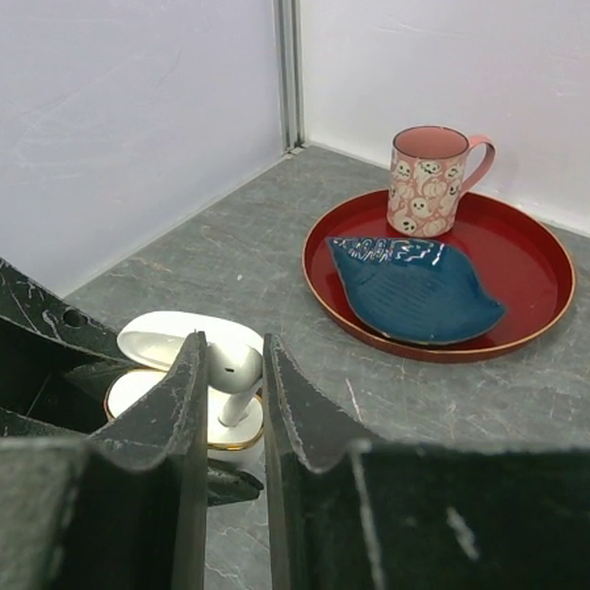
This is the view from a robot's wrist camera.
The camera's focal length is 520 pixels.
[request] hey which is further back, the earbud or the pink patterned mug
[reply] Probably the pink patterned mug.
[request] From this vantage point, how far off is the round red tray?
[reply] That's 0.61 m.
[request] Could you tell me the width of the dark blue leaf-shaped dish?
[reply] About 0.15 m, judging by the image.
